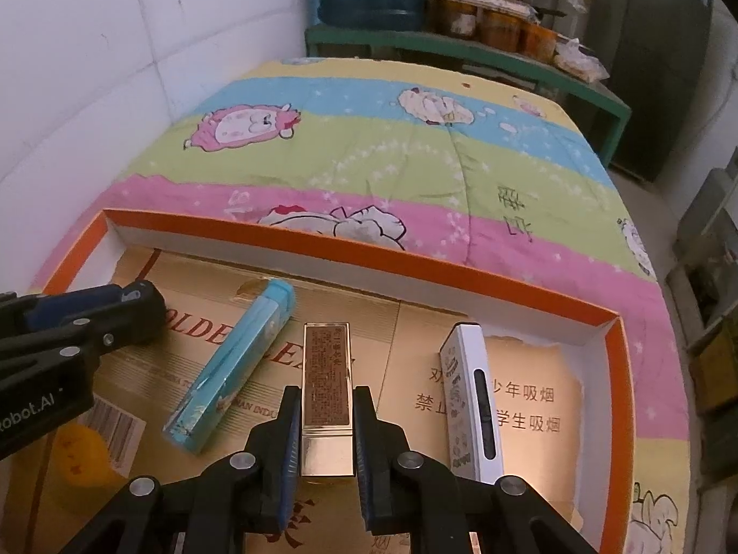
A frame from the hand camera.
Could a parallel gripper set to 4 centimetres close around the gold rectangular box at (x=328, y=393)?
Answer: yes
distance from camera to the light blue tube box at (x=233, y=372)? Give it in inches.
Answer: 4.8 inches
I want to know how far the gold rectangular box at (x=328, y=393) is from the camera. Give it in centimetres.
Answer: 11.4 centimetres
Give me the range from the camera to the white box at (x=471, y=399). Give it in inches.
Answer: 4.3 inches
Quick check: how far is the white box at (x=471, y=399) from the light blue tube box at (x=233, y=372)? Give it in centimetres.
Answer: 8.8 centimetres
